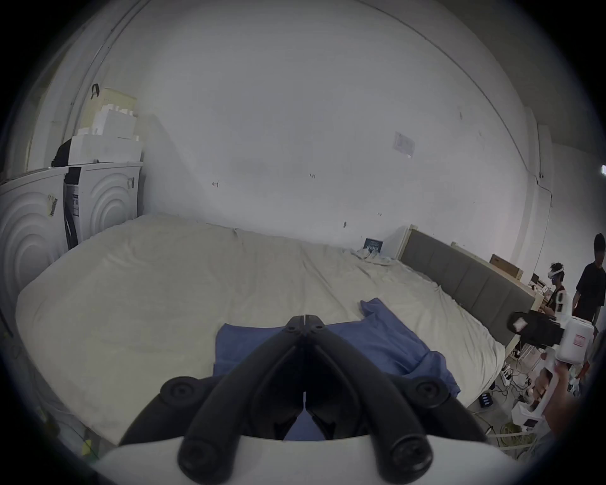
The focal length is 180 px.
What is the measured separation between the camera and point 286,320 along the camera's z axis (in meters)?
0.474

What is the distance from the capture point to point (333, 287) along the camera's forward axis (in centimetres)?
72.9

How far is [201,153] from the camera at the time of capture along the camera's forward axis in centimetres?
100.9

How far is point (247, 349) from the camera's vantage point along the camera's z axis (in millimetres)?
347

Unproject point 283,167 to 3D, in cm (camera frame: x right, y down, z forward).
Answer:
(-13.0, -50.8, 113.8)

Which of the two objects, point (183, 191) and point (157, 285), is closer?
point (157, 285)

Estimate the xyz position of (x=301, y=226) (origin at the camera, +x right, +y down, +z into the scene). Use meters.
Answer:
(-0.012, -0.122, 1.289)

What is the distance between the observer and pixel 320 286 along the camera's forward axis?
2.312 ft

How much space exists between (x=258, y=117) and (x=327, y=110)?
19.00 inches

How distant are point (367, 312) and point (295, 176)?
957mm

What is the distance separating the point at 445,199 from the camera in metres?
1.419

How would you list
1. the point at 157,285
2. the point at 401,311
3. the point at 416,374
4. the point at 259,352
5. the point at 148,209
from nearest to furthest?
the point at 259,352 < the point at 416,374 < the point at 157,285 < the point at 401,311 < the point at 148,209

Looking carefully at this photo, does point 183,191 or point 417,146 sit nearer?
point 183,191

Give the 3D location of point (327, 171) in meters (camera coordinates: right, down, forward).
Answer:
(0.168, -0.501, 1.188)

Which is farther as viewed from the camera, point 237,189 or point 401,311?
point 237,189

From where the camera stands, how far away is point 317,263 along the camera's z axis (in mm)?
921

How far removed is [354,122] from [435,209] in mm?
1124

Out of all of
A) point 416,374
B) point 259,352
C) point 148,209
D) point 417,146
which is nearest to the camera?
point 259,352

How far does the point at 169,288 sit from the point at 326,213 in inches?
42.79

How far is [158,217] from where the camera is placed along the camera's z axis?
2.964ft

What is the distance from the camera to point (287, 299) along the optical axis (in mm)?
574

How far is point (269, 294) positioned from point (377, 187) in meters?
1.161

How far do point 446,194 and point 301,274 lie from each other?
1.714 m
